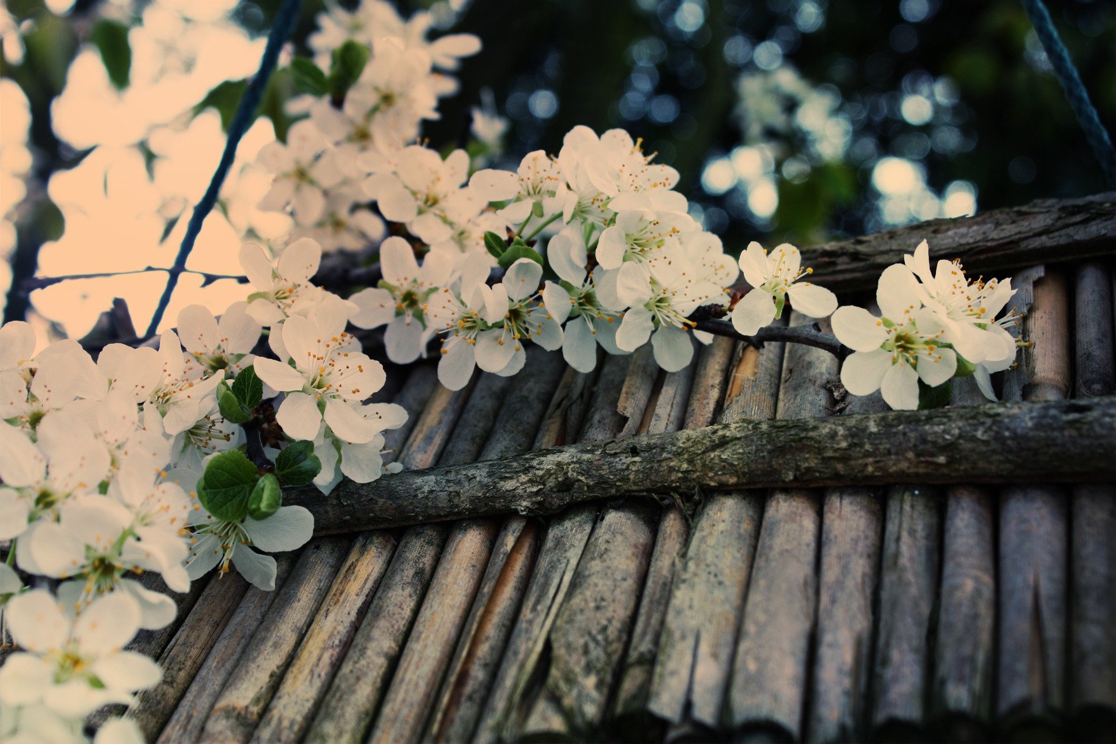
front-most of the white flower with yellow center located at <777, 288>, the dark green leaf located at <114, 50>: the white flower with yellow center
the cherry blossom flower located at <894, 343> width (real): 1 inch
